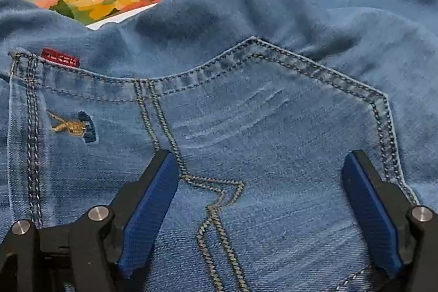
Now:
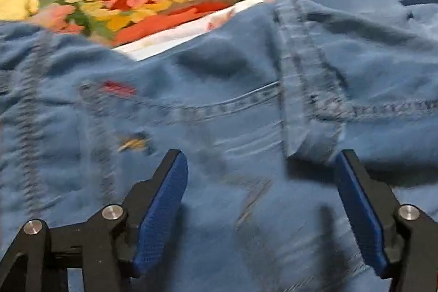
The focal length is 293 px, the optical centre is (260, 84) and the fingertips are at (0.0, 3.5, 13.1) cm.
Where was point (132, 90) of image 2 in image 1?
[76, 60]
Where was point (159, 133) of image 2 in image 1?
[106, 114]
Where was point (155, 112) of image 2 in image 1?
[102, 88]
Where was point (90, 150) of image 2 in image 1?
[19, 133]
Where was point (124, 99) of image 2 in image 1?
[65, 71]
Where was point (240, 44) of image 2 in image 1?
out of view
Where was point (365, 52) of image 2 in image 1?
[347, 9]
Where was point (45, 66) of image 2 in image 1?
out of view
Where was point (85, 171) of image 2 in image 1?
[11, 159]
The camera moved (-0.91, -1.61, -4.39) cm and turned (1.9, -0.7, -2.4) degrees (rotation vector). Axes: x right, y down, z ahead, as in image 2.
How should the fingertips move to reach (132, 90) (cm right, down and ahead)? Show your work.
Match in image 1: (76, 60)
Lens distortion: too large to triangulate
Depth by eye ≈ 17.3 cm
Right of the camera ≈ -8.0 cm
Down from the camera ≈ 0.4 cm
Offset = (right, down, depth) - fingertips = (-8.0, 0.4, 17.3) - (0.0, 3.5, 13.1) = (-8.0, -3.1, 4.2) cm
Between the fingers? no
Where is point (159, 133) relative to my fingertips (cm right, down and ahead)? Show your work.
Match in image 1: (106, 114)
Lens distortion: too large to triangulate
Depth by eye ≈ 16.3 cm
Right of the camera ≈ -5.9 cm
Down from the camera ≈ 2.9 cm
Offset = (right, down, depth) - fingertips = (-5.9, 2.9, 16.3) - (0.0, 3.5, 13.1) = (-5.9, -0.6, 3.2) cm
Between the fingers? no
